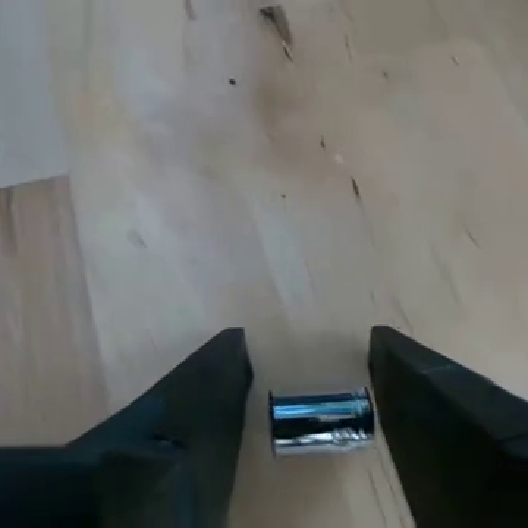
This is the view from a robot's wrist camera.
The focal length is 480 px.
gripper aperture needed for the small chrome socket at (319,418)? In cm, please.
1.1 centimeters
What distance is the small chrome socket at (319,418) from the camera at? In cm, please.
9.4 centimeters
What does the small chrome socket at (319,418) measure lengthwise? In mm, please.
21 millimeters
